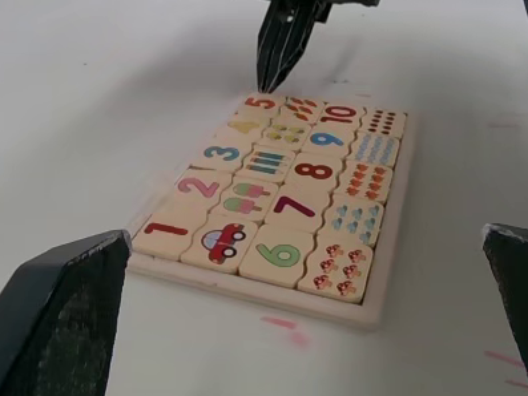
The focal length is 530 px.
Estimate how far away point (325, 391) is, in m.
0.19
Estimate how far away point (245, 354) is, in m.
0.20
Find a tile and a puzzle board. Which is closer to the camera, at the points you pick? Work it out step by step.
Tile: pixel (275, 258), depth ≈ 23.9 cm
Puzzle board: pixel (281, 217), depth ≈ 26.4 cm
Comparison: 23.9 < 26.4
Closer to the camera: tile
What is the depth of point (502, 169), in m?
0.31
